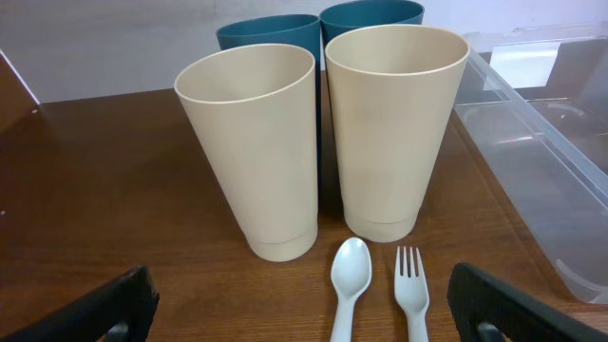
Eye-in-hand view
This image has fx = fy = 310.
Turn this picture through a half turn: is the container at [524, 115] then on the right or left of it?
Left.
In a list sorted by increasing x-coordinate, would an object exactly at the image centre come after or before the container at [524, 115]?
Before.
